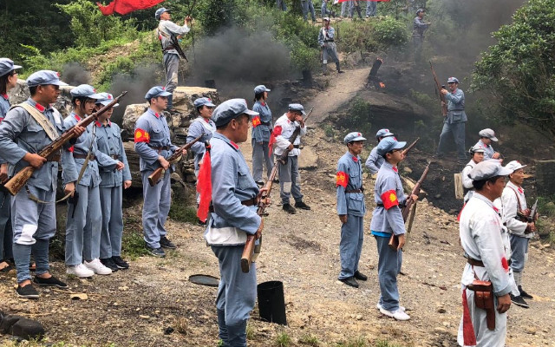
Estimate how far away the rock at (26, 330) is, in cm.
477.3
